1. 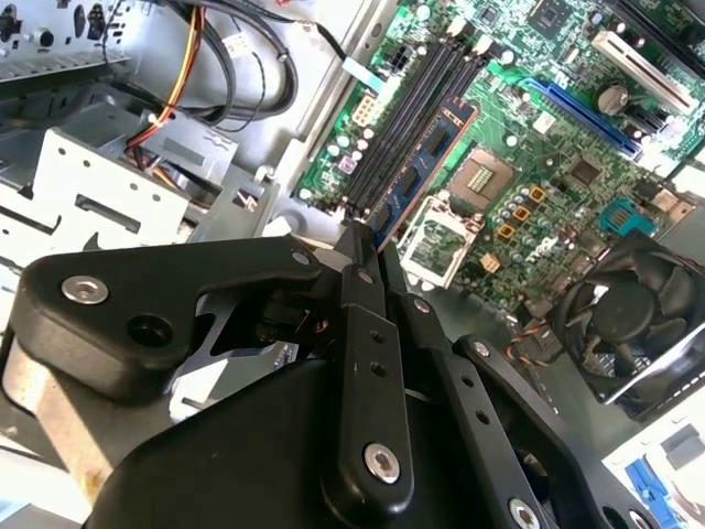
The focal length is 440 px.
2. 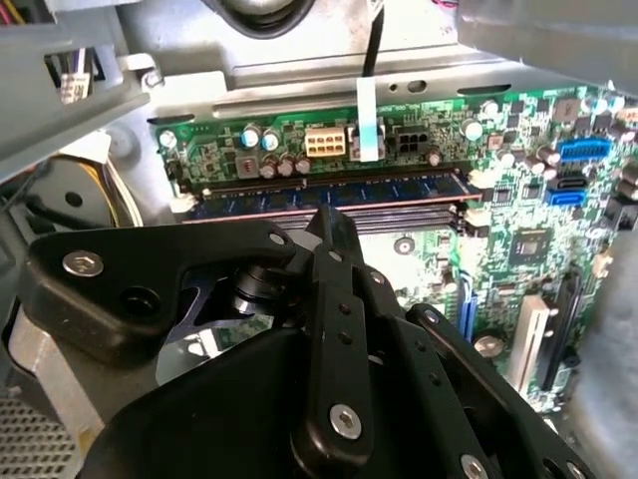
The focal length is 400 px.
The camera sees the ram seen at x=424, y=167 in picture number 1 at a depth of 0.148 m.
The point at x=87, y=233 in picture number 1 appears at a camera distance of 0.197 m.
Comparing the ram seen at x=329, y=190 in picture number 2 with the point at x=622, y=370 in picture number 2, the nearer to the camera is the ram seen at x=329, y=190 in picture number 2.
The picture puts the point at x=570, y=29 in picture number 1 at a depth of 0.285 m.
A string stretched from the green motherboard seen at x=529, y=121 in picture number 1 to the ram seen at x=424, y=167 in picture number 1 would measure 0.209 m.
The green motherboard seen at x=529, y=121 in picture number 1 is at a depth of 0.316 m.
